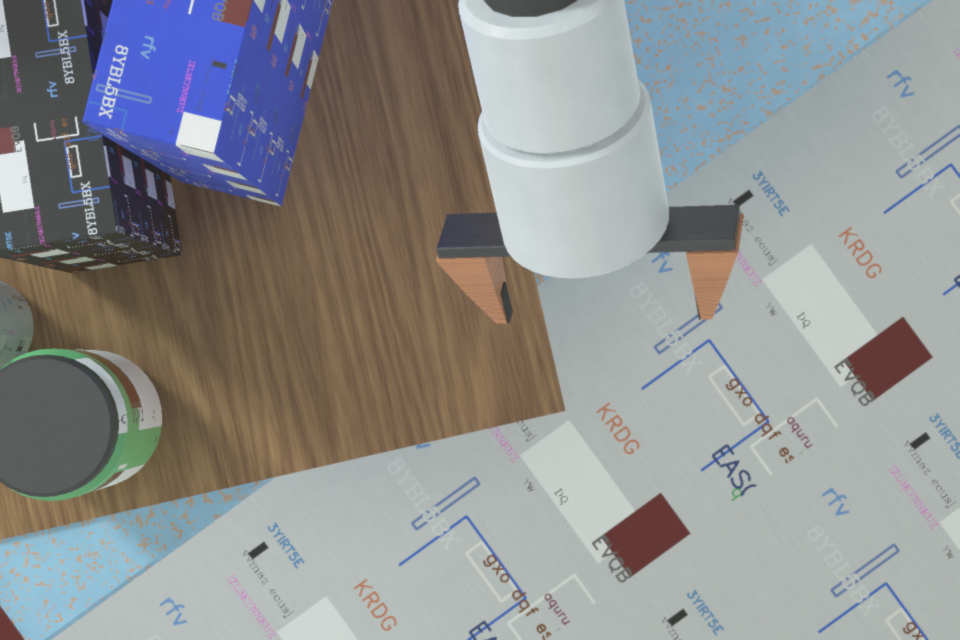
**Please tell me the depth of the spot at pixel (673, 410) as seen from the camera. I need it in m.**
about 2.05 m

**How far back from the lens is the jar near (74, 422) (m)?**
about 1.03 m

**What margin of depth does the spot at pixel (831, 146) have over the spot at pixel (587, 102) (m)?**
about 1.23 m

**Checking: how far is the spot at pixel (50, 485) from the jar near (74, 422) (m)?**
about 0.03 m

**Give an estimate of the distance between the spot at pixel (673, 410) and the spot at pixel (831, 146). I need it in m.**
about 0.29 m

**What is the depth value of the spot at pixel (208, 621) (m)?**
about 2.05 m

**Give me the depth of the spot at pixel (50, 485). I need it in m.**
about 1.03 m

